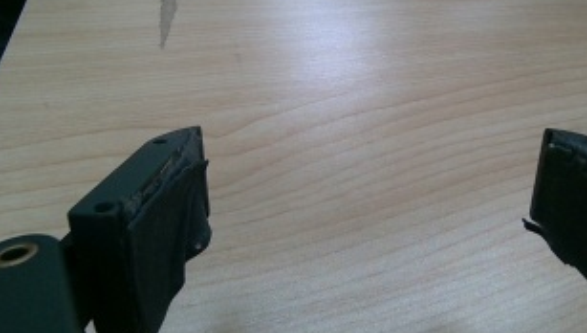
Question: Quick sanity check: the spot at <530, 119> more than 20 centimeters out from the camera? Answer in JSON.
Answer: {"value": false}

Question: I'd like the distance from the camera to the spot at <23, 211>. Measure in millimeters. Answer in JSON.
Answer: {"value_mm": 139}

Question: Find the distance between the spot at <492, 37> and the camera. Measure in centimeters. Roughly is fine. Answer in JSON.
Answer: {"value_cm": 21}

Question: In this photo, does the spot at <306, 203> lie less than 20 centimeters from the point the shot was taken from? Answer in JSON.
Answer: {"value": true}

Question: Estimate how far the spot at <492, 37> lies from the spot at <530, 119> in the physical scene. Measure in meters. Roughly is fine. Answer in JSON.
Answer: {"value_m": 0.06}

